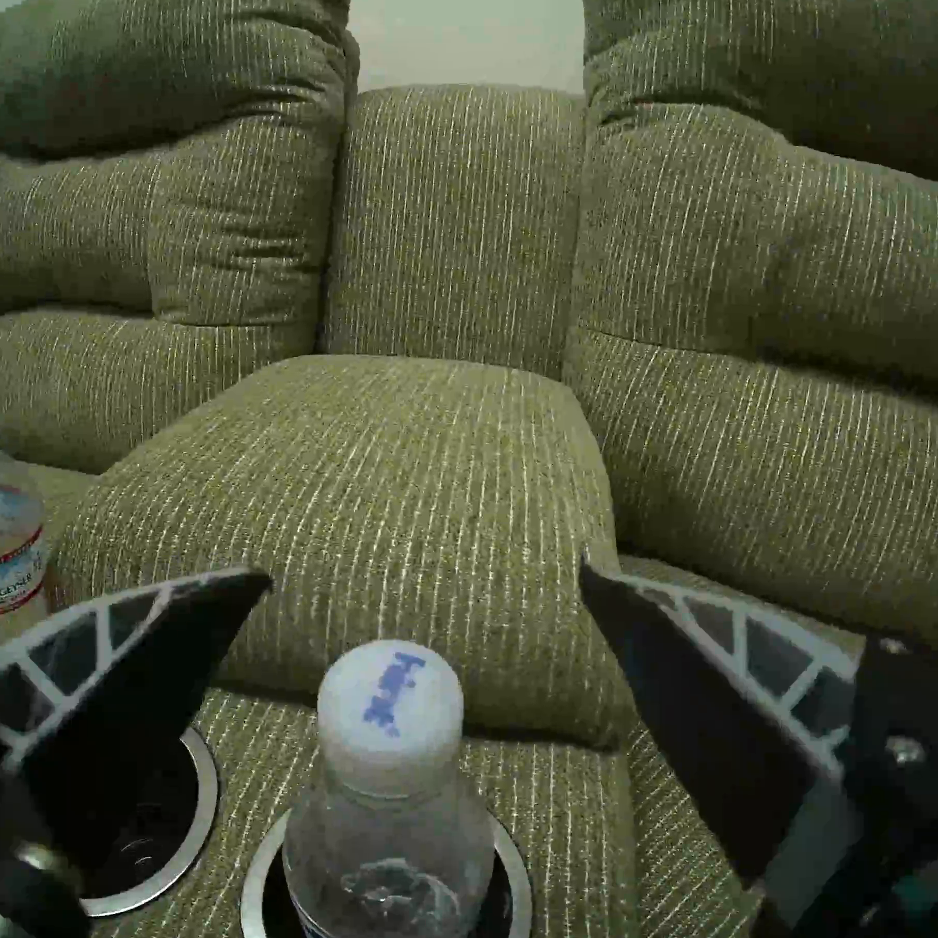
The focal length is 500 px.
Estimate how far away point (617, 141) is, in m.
0.46
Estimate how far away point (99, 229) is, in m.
0.52
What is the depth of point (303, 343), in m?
0.58
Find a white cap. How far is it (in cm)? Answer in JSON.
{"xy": [391, 698], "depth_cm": 11.1}
